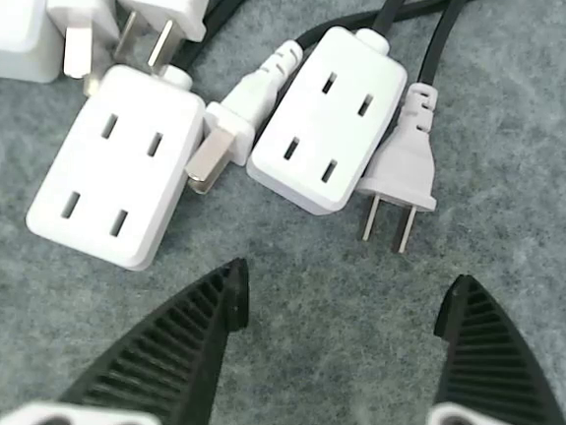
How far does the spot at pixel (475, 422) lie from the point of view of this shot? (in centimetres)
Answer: Its depth is about 7.5 centimetres.
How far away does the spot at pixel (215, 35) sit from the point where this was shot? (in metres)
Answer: I'd estimate 0.136 metres.
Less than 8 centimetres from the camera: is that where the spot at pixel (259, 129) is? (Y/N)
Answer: N
